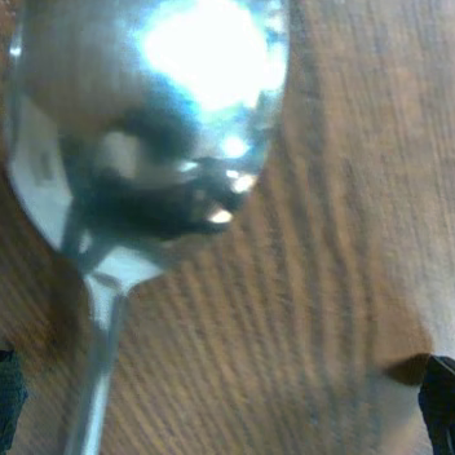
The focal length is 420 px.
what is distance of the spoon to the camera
The spoon appears at a camera distance of 0.069 m.
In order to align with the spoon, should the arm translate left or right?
To bring the tool in line with the spoon, nudge it left.
